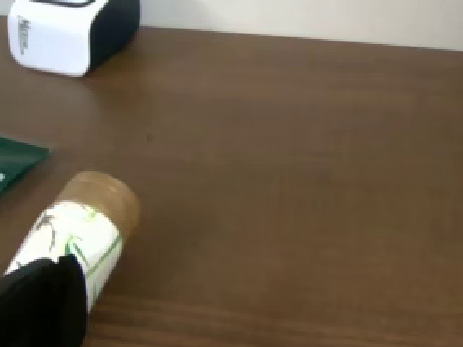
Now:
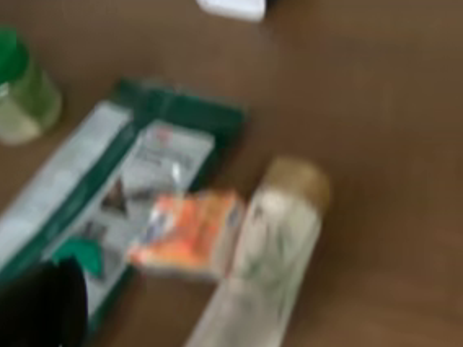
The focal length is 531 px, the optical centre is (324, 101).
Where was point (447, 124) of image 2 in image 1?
[269, 165]
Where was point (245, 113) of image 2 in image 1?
[49, 151]
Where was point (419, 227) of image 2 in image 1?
[234, 253]
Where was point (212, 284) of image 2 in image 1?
out of view
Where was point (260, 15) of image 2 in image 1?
[82, 70]
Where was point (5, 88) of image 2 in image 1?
out of view
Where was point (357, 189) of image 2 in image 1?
[169, 221]
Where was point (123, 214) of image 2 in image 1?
out of view
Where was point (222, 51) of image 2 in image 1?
[32, 101]
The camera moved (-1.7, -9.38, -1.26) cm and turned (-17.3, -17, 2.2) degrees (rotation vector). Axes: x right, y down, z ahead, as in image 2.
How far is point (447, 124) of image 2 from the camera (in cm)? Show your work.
Same point in image 1: (269, 165)
Lens distortion: small
With the camera's turn undone = (269, 165) rotated by (17.3, 17, -2.2) degrees = (429, 1)
Shift in y = 1 - 124 = -123 px
Pixels from centre = 1 - 101 = -100 px
Depth = (focal length * move down - pixels from centre * move ahead) / shift = (531 * (-9.38) - (-100) * (-1.26)) / (-123) = (-4980.78 - 126) / (-123) = -5106.78 / (-123) = 41.5 cm
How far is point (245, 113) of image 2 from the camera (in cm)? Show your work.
Same point in image 1: (49, 151)
Lens distortion: small
With the camera's turn undone = (49, 151) rotated by (17.3, 17, -2.2) degrees = (224, -2)
Shift in y = -2 - 113 = -115 px
Pixels from centre = -2 - 101 = -103 px
Depth = (focal length * move down - pixels from centre * move ahead) / shift = (531 * (-9.38) - (-103) * (-1.26)) / (-115) = (-4980.78 - 129.78) / (-115) = -5110.56 / (-115) = 44.4 cm
